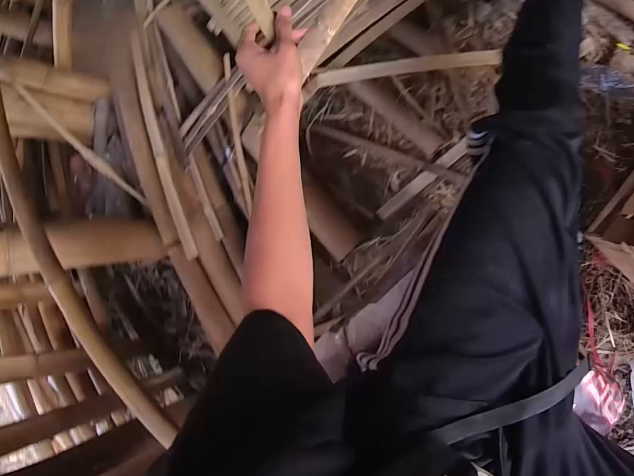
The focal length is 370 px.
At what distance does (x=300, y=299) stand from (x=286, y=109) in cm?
20.8

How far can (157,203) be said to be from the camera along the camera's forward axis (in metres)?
0.811

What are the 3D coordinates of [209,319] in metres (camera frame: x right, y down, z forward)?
(-0.256, 0.187, 0.817)

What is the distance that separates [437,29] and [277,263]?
59.0cm

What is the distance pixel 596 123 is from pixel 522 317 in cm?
52.4

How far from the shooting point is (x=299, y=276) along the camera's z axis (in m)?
0.396

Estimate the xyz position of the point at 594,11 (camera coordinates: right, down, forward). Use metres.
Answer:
(0.577, -0.503, 0.518)

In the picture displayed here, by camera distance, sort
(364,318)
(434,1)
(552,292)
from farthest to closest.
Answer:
(434,1) → (364,318) → (552,292)

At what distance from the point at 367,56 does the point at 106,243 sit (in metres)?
0.919

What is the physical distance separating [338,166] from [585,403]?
66.3cm

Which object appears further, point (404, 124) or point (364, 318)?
point (404, 124)

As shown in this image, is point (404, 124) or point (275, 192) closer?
point (275, 192)

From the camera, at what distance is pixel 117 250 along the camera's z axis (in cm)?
99.1

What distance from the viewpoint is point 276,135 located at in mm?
400

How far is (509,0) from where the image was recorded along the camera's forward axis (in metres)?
0.556

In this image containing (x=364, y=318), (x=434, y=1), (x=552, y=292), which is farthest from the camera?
(x=434, y=1)

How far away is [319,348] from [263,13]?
0.466 metres

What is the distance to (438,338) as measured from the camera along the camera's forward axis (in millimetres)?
349

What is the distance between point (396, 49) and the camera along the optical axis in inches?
27.87

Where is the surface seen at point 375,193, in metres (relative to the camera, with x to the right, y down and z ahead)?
(0.120, -0.092, 0.754)

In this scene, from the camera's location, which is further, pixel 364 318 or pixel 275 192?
pixel 364 318

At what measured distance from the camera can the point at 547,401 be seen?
1.020 feet

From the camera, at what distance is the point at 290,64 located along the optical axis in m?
0.389
